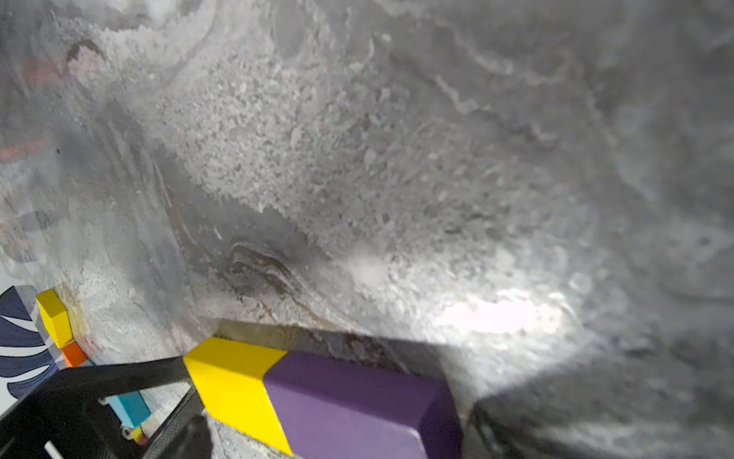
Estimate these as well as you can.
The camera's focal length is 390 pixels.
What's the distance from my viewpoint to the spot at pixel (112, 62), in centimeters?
I'd estimate 13.8 cm.

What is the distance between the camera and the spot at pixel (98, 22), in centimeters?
Close to 13.4 cm.

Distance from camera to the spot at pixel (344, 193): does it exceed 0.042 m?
yes

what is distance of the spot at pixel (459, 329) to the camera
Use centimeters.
Estimated at 9.4 cm.

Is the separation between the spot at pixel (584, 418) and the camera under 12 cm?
yes

